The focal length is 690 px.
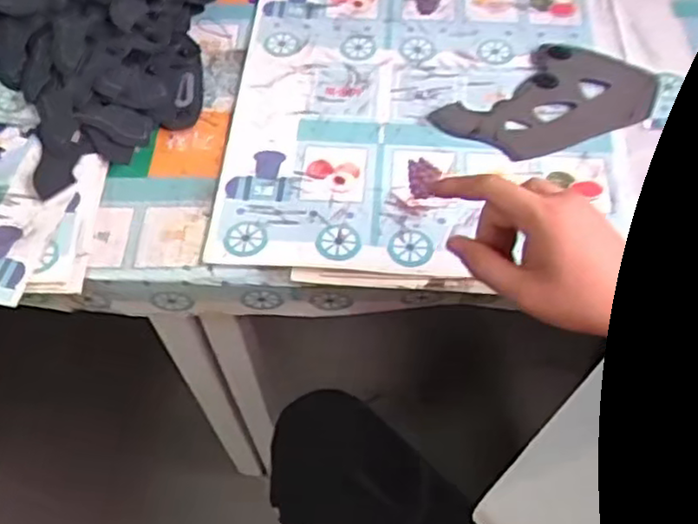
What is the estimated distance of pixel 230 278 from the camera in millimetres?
610

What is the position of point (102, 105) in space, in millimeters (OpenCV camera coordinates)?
(-244, -155, 683)

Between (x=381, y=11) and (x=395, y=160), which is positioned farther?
(x=381, y=11)

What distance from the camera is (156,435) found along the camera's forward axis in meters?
1.171

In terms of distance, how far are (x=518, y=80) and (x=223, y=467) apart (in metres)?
0.836

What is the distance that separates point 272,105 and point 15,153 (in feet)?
0.834

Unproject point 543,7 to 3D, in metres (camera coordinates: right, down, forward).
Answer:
(0.218, -0.285, 0.774)

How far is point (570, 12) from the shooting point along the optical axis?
0.768 m

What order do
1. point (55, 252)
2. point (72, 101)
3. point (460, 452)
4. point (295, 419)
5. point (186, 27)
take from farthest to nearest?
point (460, 452) > point (295, 419) > point (186, 27) > point (72, 101) > point (55, 252)

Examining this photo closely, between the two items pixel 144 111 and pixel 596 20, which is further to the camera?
pixel 596 20

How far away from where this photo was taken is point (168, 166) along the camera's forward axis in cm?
66.3

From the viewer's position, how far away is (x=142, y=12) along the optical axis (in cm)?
68.3

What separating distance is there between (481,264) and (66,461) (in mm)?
970

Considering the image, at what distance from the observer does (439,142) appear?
2.219 ft

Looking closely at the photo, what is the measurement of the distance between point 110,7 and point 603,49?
0.512 metres

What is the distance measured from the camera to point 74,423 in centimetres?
118.4

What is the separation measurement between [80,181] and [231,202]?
14.7 centimetres

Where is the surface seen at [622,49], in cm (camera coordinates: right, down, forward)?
(28.9, -22.5, 73.2)

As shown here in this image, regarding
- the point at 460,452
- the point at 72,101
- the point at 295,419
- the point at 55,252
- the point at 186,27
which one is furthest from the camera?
the point at 460,452

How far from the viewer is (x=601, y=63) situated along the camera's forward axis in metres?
0.720

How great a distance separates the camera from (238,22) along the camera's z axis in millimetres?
749

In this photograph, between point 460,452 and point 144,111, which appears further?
point 460,452

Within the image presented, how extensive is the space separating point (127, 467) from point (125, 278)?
0.665 m
